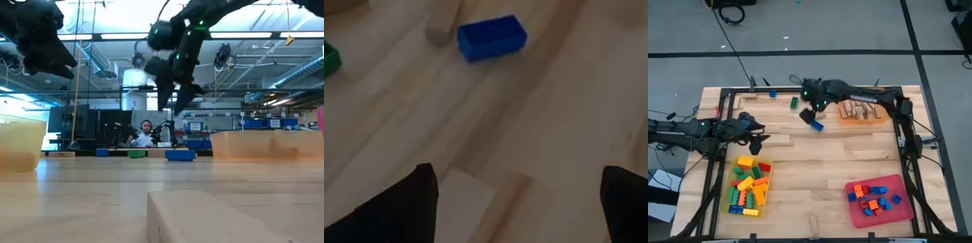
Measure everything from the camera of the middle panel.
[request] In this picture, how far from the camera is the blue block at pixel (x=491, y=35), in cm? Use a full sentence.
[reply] The depth at the blue block at pixel (x=491, y=35) is 36.2 centimeters.
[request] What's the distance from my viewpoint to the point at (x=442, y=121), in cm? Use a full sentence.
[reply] The distance between the camera and the point at (x=442, y=121) comes out to 32.9 centimeters.
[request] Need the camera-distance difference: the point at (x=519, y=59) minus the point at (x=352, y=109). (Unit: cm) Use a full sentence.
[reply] The point at (x=519, y=59) sits deeper in the scene than the point at (x=352, y=109), by 6.0 centimeters.
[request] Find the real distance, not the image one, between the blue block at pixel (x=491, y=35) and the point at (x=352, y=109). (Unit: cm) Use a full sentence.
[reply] The distance separating the blue block at pixel (x=491, y=35) and the point at (x=352, y=109) is roughly 14.9 centimeters.
